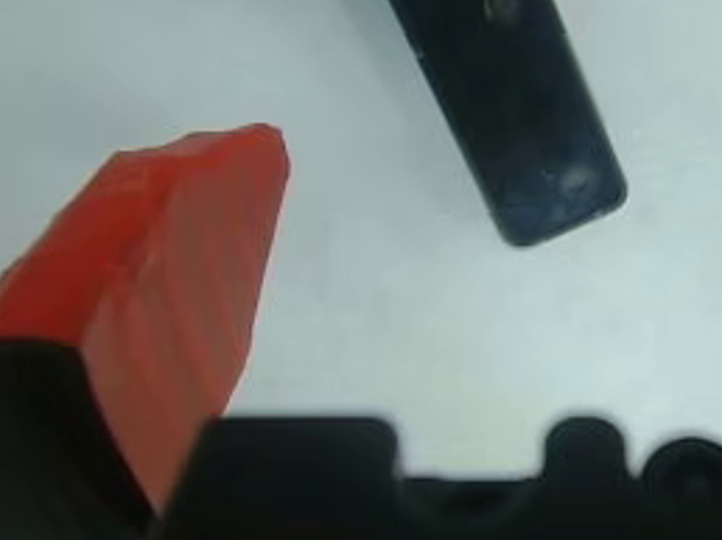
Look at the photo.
Query: In three-dimensional space, how far apart are point 71,275 and point 566,270? A rough figure will do.
Result: 5 inches.
Query: What is the depth value of point 426,155? A rough figure will do.
Result: 7 inches.
Query: What's the distance from my viewpoint to point 71,275? A rough figure will do.
Result: 3 inches.
Query: Distance from camera to point 566,270: does it exceed 3 inches? Reply YES or NO.
Result: YES.
Query: Tell me how far into the scene point 370,163 sits, measured from the camera. A rough figure will do.
Result: 7 inches.
Query: What's the distance to point 314,331 from the camera position? A rough figure will do.
Result: 8 inches.
Query: I want to know how far point 43,82 is from the camera. A rough figure will do.
Result: 7 inches.
